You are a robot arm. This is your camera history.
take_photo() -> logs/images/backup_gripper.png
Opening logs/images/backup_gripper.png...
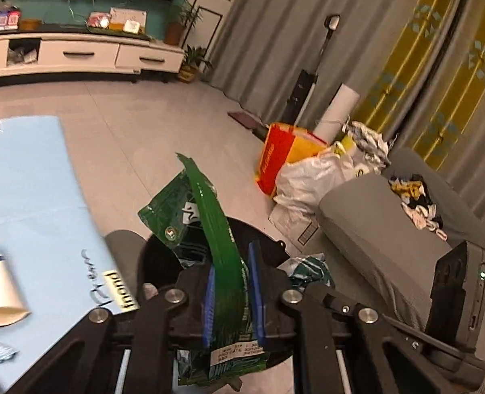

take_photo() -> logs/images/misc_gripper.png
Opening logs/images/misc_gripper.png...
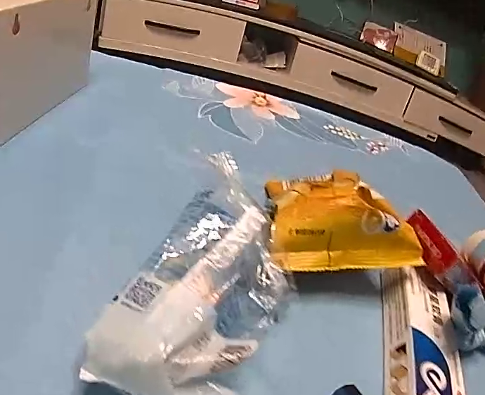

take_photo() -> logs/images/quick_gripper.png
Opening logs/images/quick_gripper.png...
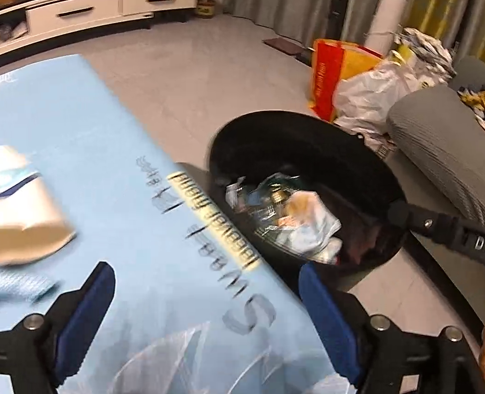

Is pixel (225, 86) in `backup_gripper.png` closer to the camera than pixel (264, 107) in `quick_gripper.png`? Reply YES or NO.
NO
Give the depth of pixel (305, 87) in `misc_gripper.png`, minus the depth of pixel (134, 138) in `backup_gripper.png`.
0.77 m
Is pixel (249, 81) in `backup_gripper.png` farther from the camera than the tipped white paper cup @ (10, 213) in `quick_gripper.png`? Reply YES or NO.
YES
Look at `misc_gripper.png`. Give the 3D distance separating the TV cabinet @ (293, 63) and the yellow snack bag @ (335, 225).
approx. 1.74 m
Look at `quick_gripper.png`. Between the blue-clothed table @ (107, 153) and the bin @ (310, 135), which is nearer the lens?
the blue-clothed table
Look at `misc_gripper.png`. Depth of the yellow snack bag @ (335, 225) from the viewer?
approx. 0.26 m
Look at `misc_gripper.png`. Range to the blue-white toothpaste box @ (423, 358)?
approx. 0.23 m
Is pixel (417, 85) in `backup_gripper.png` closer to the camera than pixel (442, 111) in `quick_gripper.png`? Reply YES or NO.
NO
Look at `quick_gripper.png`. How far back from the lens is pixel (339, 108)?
approx. 0.98 m
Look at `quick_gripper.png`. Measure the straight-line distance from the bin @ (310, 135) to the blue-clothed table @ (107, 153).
approx. 0.25 m
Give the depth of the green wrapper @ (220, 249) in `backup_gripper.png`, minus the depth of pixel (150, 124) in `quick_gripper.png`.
-0.85 m
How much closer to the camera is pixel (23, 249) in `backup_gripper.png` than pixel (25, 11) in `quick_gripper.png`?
0.80 m
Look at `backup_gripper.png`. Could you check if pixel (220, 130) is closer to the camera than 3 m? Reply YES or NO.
YES
